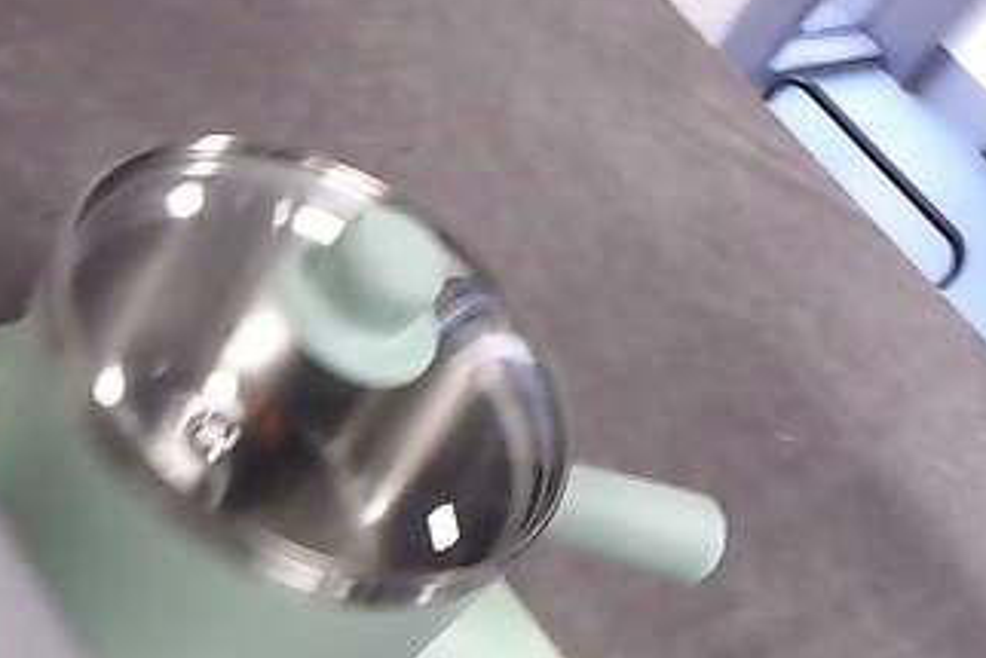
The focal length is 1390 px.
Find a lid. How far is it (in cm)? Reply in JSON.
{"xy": [274, 335], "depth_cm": 37.2}
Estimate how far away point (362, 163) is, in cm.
71.6
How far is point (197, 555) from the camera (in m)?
0.340
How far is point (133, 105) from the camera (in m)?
0.652
